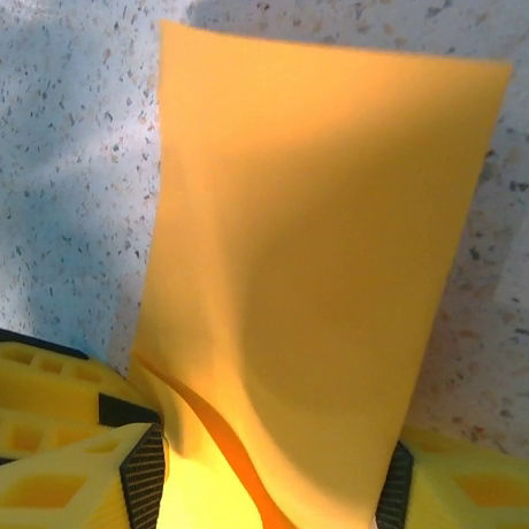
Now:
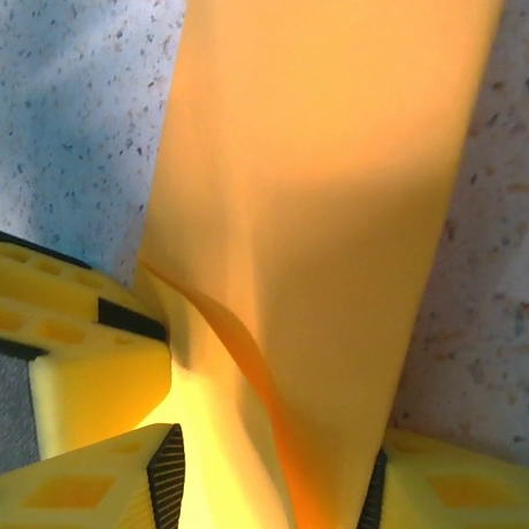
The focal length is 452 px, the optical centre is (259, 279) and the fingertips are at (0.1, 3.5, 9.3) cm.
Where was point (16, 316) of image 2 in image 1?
[33, 432]
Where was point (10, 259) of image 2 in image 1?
[16, 362]
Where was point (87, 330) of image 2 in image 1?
[91, 432]
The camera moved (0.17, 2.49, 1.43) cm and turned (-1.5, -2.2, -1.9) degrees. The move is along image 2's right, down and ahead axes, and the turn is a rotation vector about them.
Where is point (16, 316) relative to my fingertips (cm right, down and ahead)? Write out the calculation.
In image 1: (33, 432)
Lens distortion: small
With the camera's turn undone = (33, 432) rotated by (1.5, 2.2, 1.9) degrees = (51, 409)
Disparity in y = 409 - 316 = 93 px
Pixels from centre = 409 - 279 = 130 px
Depth = (focal length * move down - pixels from centre * move ahead) / disparity = (452 * 2.49 - 130 * 1.43) / 93 = (1125.48 - 185.9) / 93 = 939.58 / 93 = 10.1 cm
Right of the camera = (x - centre x) * depth / focal length = (16 - 259) * 10.1 / 452 = -5.4 cm
Down from the camera = (y - centre y) * depth / focal length = (316 - 279) * 10.1 / 452 = 0.8 cm
Offset = (right, down, depth) - fingertips = (-5.4, 0.8, 10.1) - (0.1, 3.5, 9.3) = (-5.5, -2.7, 0.8) cm
Between the fingers? no
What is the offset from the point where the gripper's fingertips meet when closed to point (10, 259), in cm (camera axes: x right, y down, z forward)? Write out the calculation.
In image 1: (16, 362)
Lens distortion: small
With the camera's turn undone = (16, 362) rotated by (1.5, 2.2, 1.9) degrees = (37, 341)
Disparity in y = 341 - 259 = 82 px
Pixels from centre = 341 - 279 = 62 px
Depth = (focal length * move down - pixels from centre * move ahead) / disparity = (452 * 2.49 - 62 * 1.43) / 82 = (1125.48 - 88.66) / 82 = 1036.82 / 82 = 12.6 cm
Right of the camera = (x - centre x) * depth / focal length = (10 - 259) * 12.6 / 452 = -6.9 cm
Down from the camera = (y - centre y) * depth / focal length = (259 - 279) * 12.6 / 452 = -0.6 cm
Offset = (right, down, depth) - fingertips = (-6.9, -0.6, 12.6) - (0.1, 3.5, 9.3) = (-7.0, -4.1, 3.3) cm
Between the fingers? no
